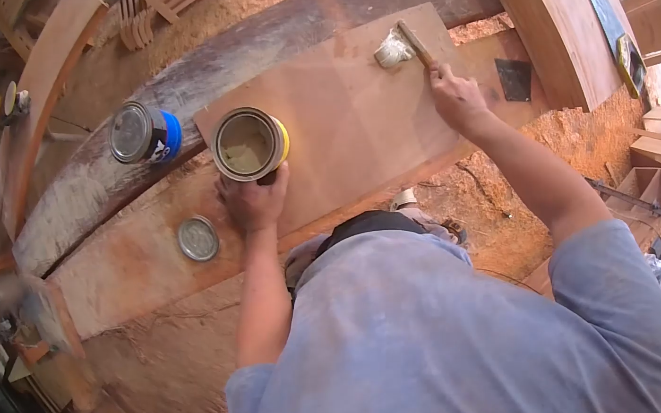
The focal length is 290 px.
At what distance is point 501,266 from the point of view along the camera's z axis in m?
1.36

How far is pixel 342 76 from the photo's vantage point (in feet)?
1.63

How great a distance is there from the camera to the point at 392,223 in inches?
21.50

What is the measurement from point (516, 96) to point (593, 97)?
185 mm

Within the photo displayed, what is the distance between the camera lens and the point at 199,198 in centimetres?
53.5

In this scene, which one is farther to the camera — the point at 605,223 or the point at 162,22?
the point at 162,22

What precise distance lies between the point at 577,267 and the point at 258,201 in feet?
1.51

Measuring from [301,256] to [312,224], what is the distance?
177 mm

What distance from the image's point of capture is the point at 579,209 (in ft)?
0.80

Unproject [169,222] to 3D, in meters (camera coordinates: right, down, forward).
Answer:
(-0.333, 0.042, 0.532)

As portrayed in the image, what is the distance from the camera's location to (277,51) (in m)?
0.49

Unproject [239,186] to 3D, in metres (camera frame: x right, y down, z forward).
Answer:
(-0.155, -0.031, 0.475)

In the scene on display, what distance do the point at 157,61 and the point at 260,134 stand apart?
129.9cm

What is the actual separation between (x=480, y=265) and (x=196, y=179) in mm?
1414

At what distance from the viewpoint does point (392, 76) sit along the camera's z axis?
496mm

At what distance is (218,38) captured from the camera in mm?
479

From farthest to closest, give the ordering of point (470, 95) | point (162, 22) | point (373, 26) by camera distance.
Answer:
1. point (162, 22)
2. point (373, 26)
3. point (470, 95)

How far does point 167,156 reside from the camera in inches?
18.97

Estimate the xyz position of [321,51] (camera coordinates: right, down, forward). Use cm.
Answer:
(-2.4, -28.4, 48.1)

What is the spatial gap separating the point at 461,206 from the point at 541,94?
34.57 inches

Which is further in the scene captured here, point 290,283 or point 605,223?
point 290,283

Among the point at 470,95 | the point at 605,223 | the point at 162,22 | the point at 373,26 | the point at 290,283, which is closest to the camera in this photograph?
the point at 605,223

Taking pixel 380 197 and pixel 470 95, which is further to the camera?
pixel 380 197
